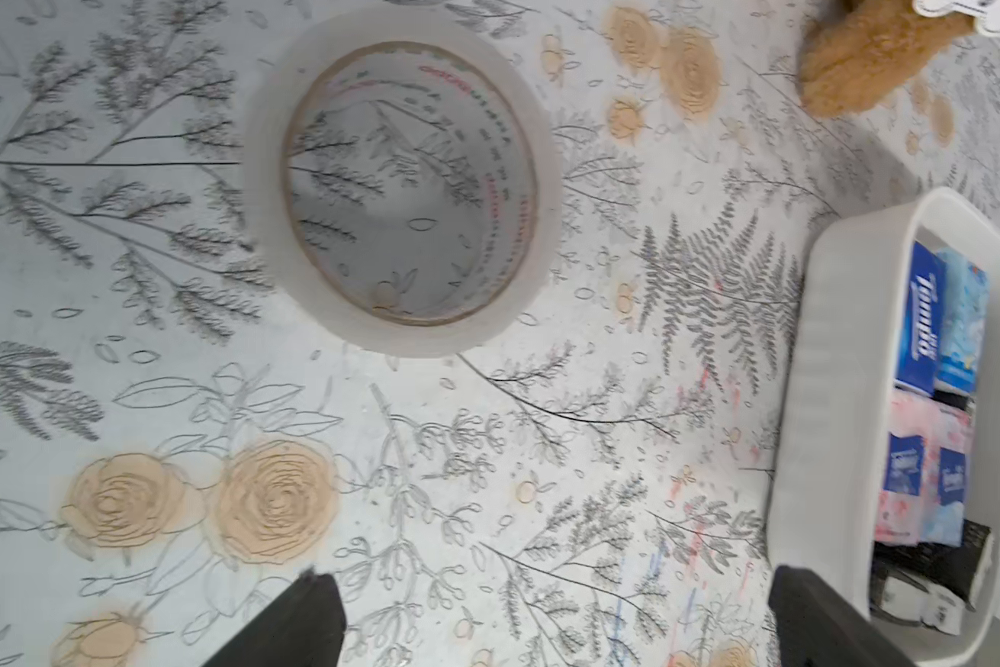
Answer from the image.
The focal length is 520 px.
| in-plane offset from the gripper axis to the tape roll at 399,182 | left: 5.6cm, then up: 3.7cm |
| end effector approach offset of the storage box at 827,333 | 19.5cm |
| remaining gripper advance to the tape roll at 399,182 | 13.2cm |
